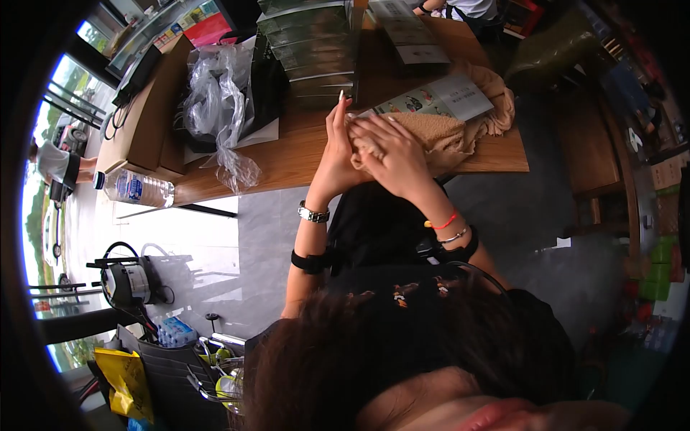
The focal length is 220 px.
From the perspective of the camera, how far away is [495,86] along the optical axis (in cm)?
36.5

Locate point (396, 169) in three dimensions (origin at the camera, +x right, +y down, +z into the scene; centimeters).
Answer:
(5.1, -6.8, 30.1)

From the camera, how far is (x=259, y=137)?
0.36 m

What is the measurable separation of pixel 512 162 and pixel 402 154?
264mm

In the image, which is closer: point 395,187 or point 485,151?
point 395,187

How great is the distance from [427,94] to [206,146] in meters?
0.47

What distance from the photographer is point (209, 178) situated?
374 millimetres

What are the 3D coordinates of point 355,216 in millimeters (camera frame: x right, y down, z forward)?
(-12, -6, 598)

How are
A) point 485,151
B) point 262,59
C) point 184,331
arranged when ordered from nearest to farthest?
1. point 262,59
2. point 485,151
3. point 184,331

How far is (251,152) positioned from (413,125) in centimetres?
31.3

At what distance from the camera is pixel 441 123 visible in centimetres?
33.6

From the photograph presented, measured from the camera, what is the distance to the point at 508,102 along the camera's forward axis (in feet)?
1.15

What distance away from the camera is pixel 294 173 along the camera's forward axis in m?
0.38

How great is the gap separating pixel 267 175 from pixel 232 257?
1.01m

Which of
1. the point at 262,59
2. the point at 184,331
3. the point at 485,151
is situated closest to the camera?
the point at 262,59

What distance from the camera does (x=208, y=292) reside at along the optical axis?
1120 millimetres

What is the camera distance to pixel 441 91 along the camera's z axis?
0.35m

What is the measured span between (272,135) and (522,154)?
1.696 feet

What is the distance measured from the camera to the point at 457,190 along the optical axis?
1047mm

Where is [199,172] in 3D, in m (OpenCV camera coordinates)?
(-0.343, -0.098, 0.375)

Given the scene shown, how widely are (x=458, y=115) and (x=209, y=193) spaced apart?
51.4cm
